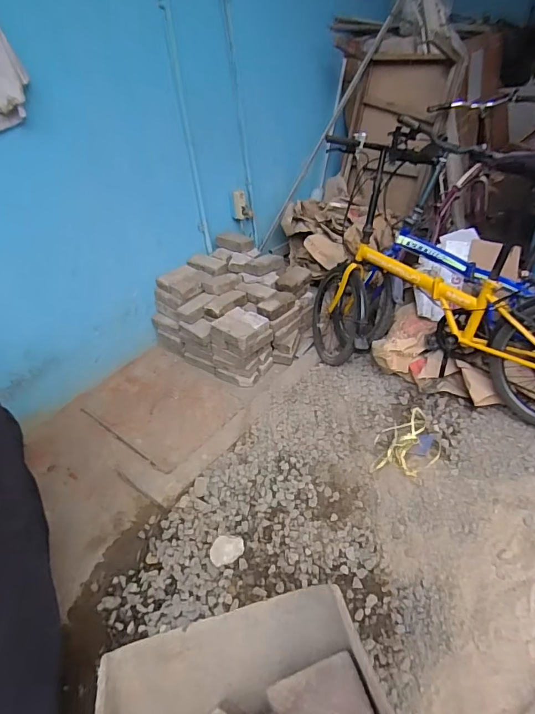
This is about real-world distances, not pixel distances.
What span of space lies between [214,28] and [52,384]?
6.286ft

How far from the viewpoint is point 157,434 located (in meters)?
2.065

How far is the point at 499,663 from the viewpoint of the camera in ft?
3.599

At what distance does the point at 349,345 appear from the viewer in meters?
2.058

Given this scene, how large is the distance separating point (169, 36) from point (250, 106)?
61.7cm

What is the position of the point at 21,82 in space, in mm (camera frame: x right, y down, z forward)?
(-873, -971, 1565)

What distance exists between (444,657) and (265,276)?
6.021 feet

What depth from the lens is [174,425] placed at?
2.096 m

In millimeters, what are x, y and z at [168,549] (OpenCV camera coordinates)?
(-362, 701, 1609)

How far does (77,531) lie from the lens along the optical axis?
1751mm

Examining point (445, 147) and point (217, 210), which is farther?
point (217, 210)

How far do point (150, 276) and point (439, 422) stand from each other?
5.326ft

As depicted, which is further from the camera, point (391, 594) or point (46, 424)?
point (46, 424)

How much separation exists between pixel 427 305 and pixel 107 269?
1.575m

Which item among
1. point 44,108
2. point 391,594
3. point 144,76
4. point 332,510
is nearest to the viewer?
point 391,594

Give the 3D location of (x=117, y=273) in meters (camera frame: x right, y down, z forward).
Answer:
(-0.777, -0.434, 2.281)

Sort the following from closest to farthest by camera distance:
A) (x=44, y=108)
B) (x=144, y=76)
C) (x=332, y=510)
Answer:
(x=332, y=510) < (x=44, y=108) < (x=144, y=76)

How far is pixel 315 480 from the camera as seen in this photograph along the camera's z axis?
1691 millimetres

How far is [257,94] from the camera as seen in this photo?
2.530m

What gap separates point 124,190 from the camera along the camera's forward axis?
2198mm

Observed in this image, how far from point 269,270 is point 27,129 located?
4.132 ft

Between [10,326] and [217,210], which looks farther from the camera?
[217,210]

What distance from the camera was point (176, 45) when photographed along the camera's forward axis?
6.758ft
